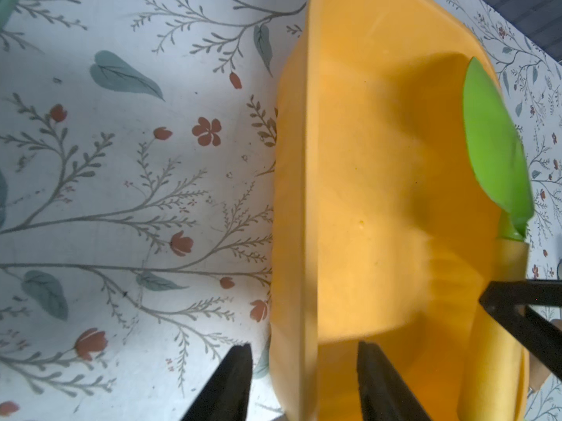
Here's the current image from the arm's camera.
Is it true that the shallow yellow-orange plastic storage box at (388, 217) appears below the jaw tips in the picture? no
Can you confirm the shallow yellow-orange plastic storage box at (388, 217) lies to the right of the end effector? yes
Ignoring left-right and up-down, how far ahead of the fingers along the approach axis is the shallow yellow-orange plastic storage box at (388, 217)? 11.7 centimeters
